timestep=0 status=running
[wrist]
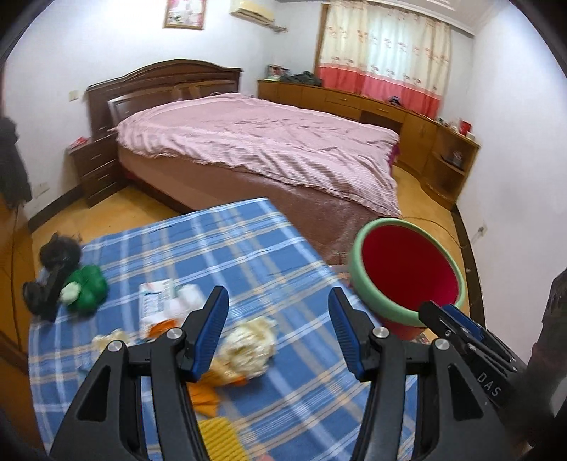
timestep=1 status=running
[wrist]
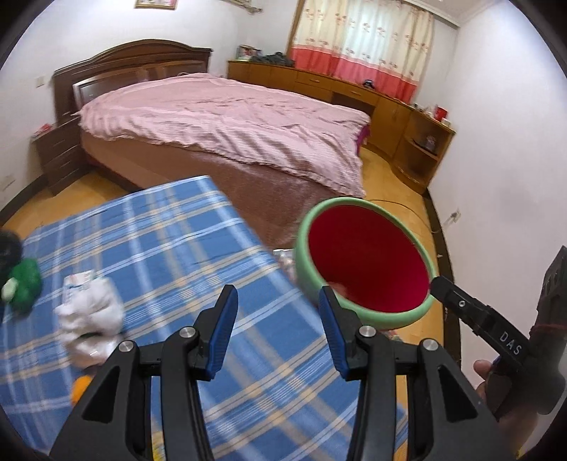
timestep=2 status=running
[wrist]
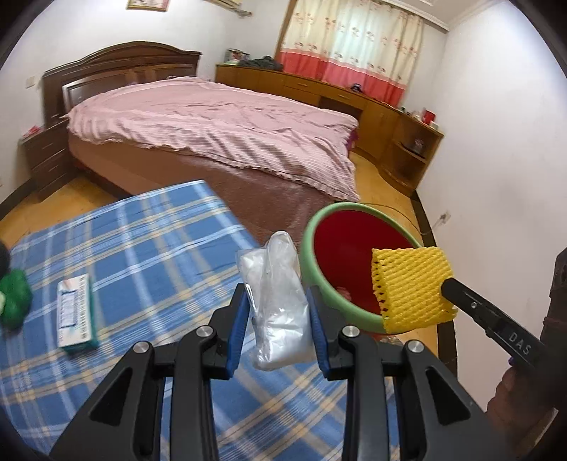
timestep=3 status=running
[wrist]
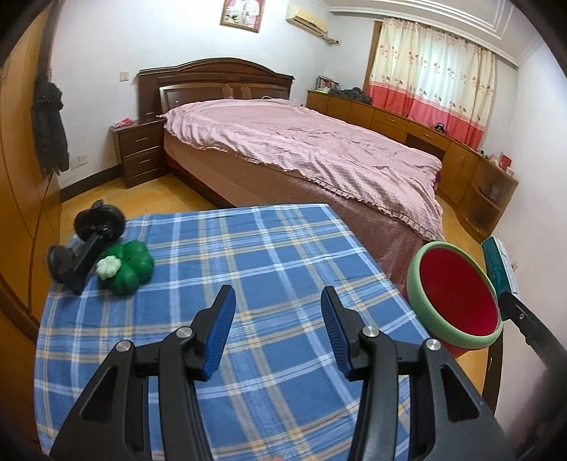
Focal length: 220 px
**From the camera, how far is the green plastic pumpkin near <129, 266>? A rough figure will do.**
24 cm.

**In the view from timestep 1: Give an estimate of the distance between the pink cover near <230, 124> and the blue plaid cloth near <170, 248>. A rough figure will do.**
73 cm.

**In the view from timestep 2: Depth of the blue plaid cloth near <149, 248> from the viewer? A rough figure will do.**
26 cm.

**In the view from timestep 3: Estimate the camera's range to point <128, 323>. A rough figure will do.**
20 cm.

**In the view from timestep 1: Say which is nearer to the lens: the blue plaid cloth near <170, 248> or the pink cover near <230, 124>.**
The blue plaid cloth.

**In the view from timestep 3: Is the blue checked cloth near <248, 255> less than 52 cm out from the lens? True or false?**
True.

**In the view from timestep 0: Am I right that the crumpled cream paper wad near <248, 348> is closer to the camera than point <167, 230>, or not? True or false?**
True.

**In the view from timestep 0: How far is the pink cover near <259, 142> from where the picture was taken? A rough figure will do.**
95 cm.

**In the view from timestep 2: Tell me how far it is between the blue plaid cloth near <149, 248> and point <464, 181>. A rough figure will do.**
175 cm.

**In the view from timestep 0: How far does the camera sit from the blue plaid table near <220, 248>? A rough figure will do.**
36 cm.

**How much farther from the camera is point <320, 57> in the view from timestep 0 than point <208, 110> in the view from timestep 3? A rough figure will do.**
93 cm.

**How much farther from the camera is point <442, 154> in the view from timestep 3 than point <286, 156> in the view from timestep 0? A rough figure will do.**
126 cm.

